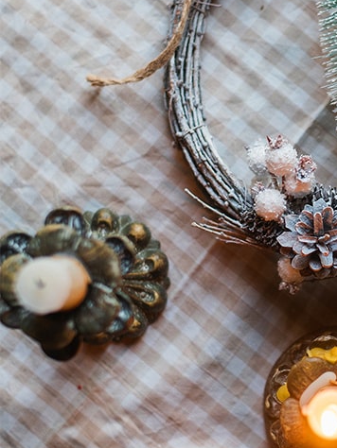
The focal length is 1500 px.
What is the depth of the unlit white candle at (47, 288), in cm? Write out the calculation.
Opposite edges: (14, 282), (91, 282)
Actual span ≈ 3.1 cm
Span in pixels = 91 − 14 = 77 px
Depth = focal length × actual span / span in pixels = 1500 × 3.1 / 77 = 60.4 cm
